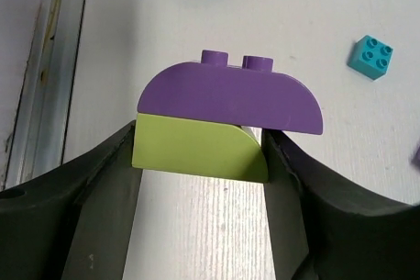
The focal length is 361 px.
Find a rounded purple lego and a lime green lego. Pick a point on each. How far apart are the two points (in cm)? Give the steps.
Rounded purple lego: pixel (232, 103), depth ≈ 11.9 cm
Lime green lego: pixel (196, 148), depth ≈ 12.1 cm
Gap in the image plane ≈ 1.9 cm
Depth gap = 12.1 − 11.9 = 0.2 cm
Distance = √(gap in the image plane² + depth gap²) = √(1.9² + 0.2²) = 1.9 cm
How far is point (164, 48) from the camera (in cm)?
33.8
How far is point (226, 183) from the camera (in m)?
0.309
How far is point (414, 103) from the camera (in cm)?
37.0
